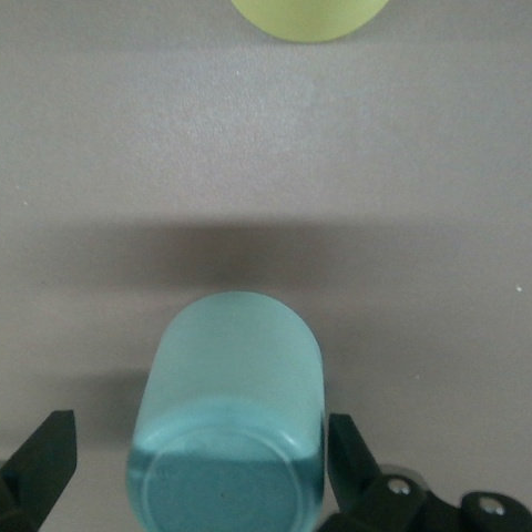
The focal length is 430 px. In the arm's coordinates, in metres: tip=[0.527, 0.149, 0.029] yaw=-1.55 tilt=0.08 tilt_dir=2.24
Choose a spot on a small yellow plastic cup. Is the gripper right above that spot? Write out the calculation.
Small yellow plastic cup: at (299, 21)
Going straight down, the gripper lands at: (206, 423)
Gap right in the picture ~ 0.036 m
Gap up in the picture ~ 0.148 m
Picture right, in the arm's axes = (cos(yaw), sin(yaw)) = (cos(-1.55), sin(-1.55)) = (0.021, -1.000)
Picture up, in the arm's axes = (-sin(yaw), cos(yaw)) = (1.000, 0.021)
Move = gap right * picture right + gap up * picture up = 0.036 * (0.021, -1.000) + 0.148 * (1.000, 0.021) = (0.149, -0.033) m
New position = tip + move = (0.527, 0.149) + (0.149, -0.033) = (0.676, 0.116) m
Distance to move = sqrt(0.149**2 + (-0.033)**2) = 0.153 m
Lined up (within 0.02 m)? 0.153 >= 0.02, so no
